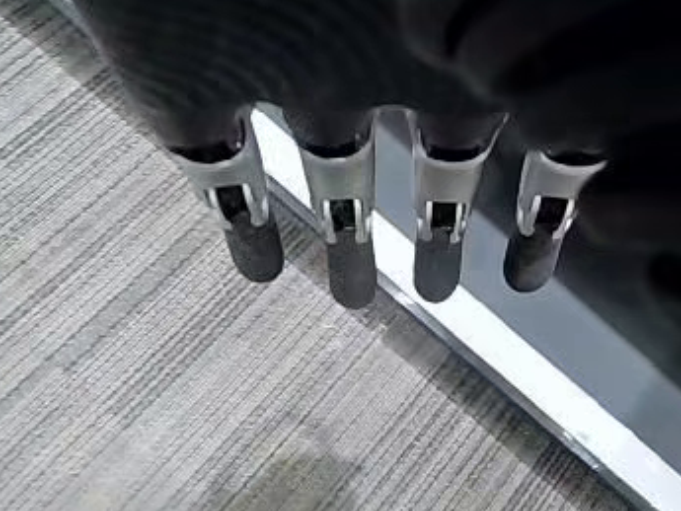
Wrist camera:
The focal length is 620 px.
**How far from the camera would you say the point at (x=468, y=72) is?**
7.0 centimetres

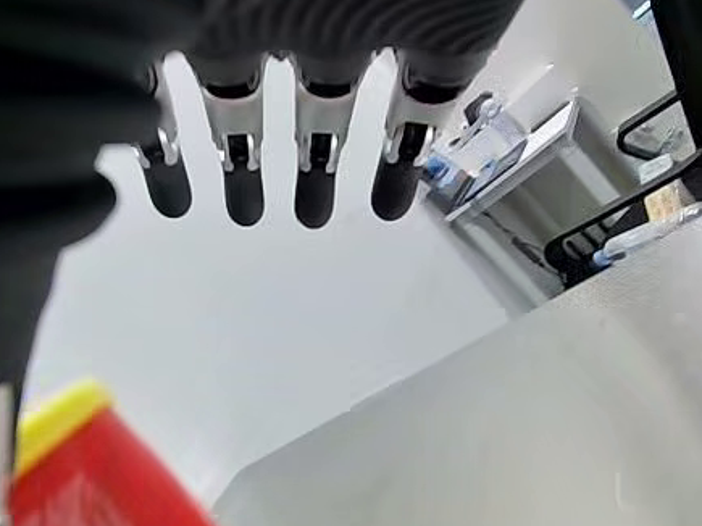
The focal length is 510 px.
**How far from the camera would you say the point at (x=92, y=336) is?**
65.5 centimetres

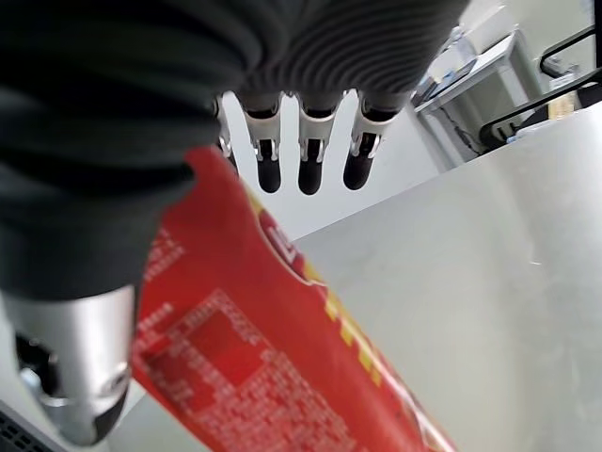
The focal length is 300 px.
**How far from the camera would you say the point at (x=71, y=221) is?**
4.6 centimetres

